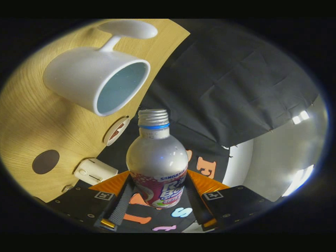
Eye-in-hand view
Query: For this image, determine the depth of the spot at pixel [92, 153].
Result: 45.3 cm.
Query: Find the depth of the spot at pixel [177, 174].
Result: 9.8 cm.
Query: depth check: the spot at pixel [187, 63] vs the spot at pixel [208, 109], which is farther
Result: The spot at pixel [208, 109].
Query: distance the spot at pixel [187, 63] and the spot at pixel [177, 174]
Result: 70.5 cm.
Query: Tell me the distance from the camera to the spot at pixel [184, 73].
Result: 66.0 cm.
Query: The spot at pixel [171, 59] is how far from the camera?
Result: 59.5 cm.
